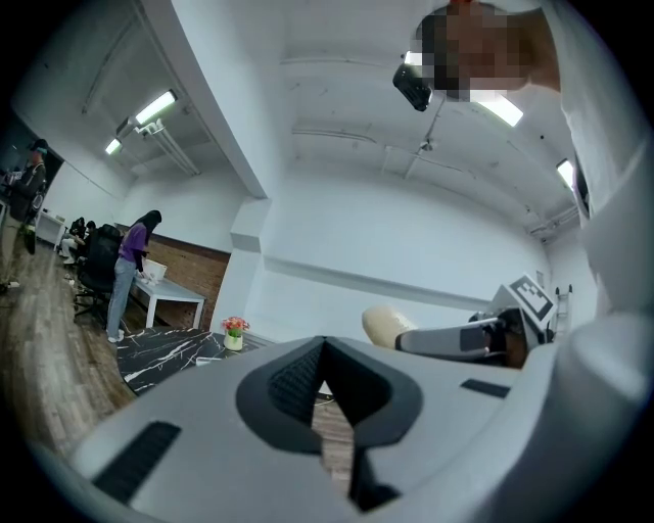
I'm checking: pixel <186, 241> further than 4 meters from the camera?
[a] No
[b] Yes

[a]

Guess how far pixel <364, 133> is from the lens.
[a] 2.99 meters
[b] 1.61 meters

[b]

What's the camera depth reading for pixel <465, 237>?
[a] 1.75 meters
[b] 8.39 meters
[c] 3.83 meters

[a]

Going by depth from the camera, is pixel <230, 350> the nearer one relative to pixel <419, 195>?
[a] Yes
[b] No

[a]

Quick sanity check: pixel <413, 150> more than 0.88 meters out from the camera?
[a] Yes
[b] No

[a]

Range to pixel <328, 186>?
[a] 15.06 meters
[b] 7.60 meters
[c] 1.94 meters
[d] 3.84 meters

[c]

